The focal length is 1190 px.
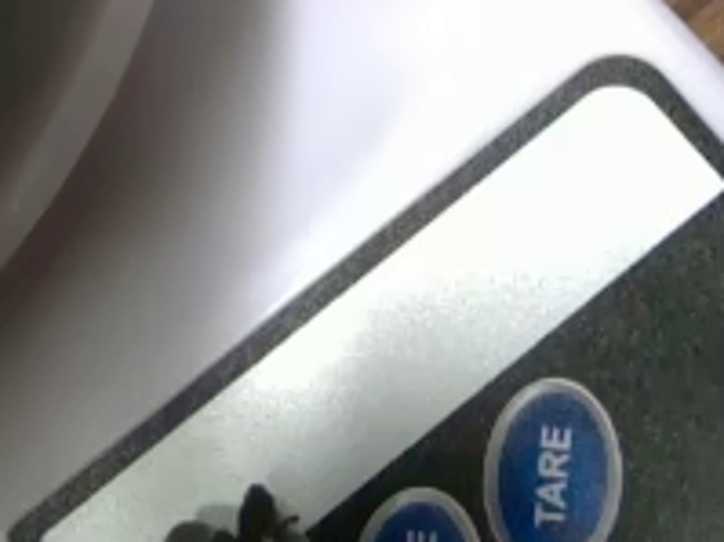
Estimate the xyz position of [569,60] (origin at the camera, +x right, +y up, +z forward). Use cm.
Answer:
(1.8, 1.8, 10.4)

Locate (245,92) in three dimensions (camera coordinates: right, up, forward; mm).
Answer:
(-11, 16, 105)

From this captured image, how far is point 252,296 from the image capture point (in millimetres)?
102

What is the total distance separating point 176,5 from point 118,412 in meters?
0.037

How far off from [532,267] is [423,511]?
0.022 meters

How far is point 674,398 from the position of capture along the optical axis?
0.329 ft

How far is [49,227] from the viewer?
103 millimetres

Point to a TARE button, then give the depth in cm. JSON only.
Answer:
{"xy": [551, 474], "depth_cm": 10.0}

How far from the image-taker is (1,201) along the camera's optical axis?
3.91 inches

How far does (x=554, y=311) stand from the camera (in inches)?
3.99

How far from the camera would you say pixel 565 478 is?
10.0 cm

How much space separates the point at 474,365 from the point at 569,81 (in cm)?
2.6

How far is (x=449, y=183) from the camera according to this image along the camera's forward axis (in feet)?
0.337

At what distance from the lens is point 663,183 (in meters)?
0.102
